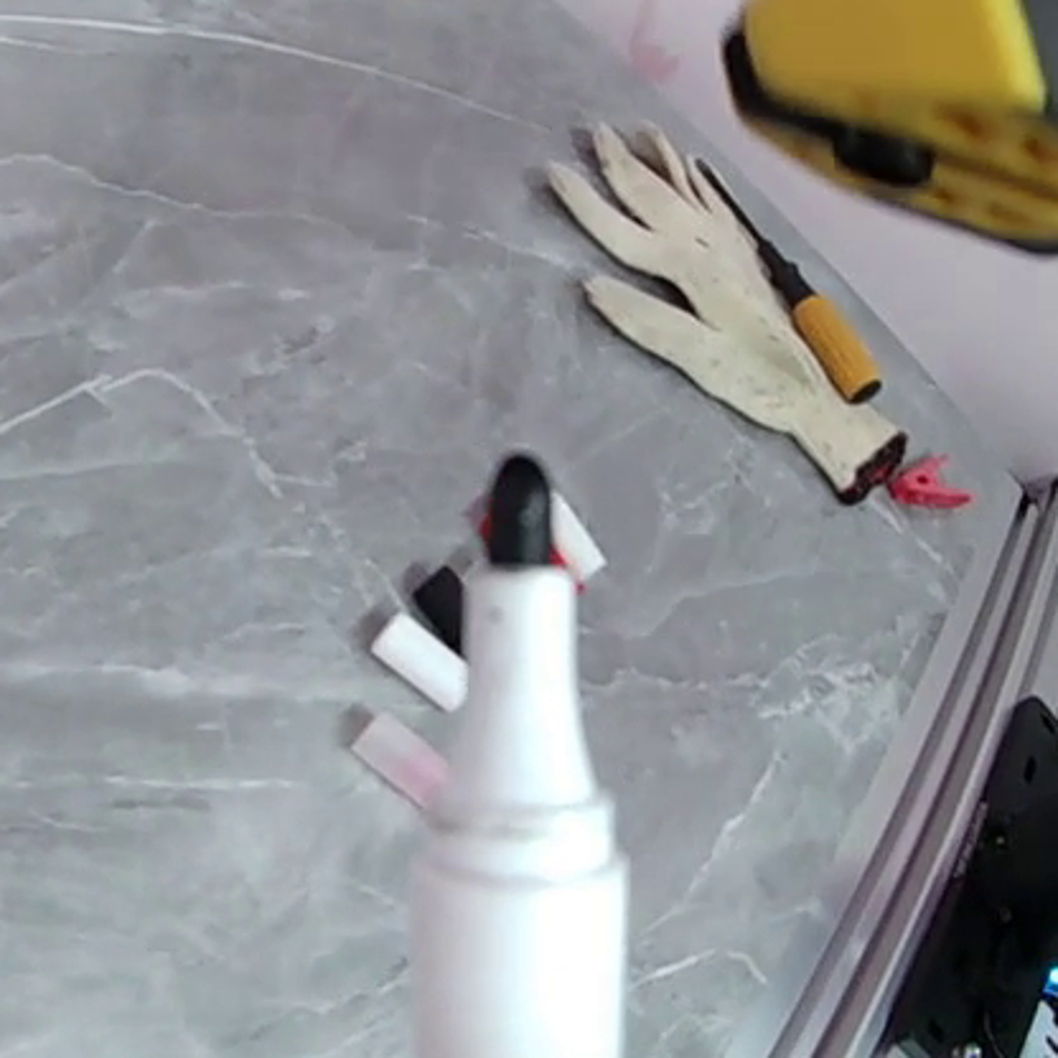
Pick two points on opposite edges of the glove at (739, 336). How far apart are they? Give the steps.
Physical size ≈ 18.1 cm
Endpoints: (611, 197), (876, 483)
Apparent size = √((876 − 611)² + (483 − 197)²) = 390 px
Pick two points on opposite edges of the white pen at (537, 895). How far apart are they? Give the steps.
Physical size ≈ 1.4 cm
Endpoints: (415, 895), (626, 895)
Apparent size = 626 − 415 = 211 px
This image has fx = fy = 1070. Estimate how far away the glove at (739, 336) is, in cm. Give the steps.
Depth = focal length × physical size ÷ apparent size = 1070 × 18.1 ÷ 390 = 49.7 cm
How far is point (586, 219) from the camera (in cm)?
45.3
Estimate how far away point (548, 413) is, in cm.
39.8
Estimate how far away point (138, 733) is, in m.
0.27
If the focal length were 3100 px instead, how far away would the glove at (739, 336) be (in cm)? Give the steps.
Depth = focal length × physical size ÷ apparent size = 3100 × 18.1 ÷ 390 = 143.9 cm
